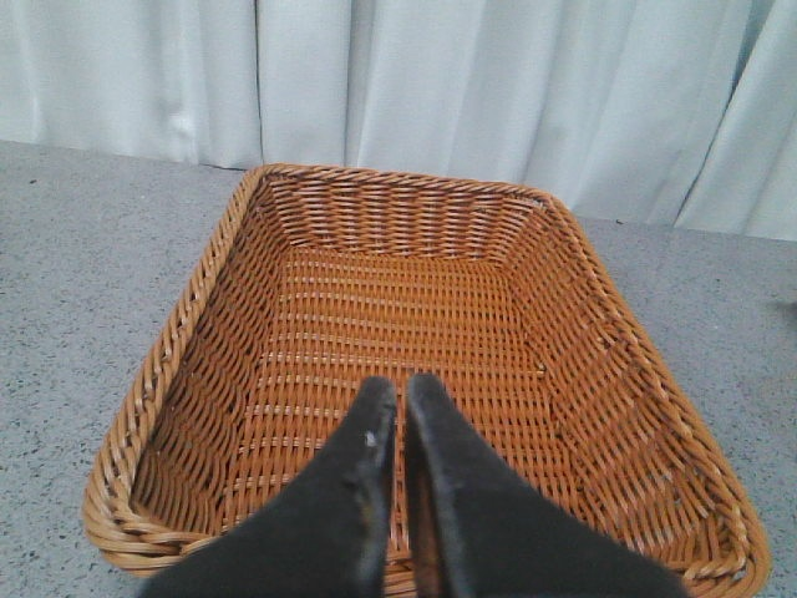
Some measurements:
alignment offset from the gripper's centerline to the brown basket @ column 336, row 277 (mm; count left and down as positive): [40, 85]
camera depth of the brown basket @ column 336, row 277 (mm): 442
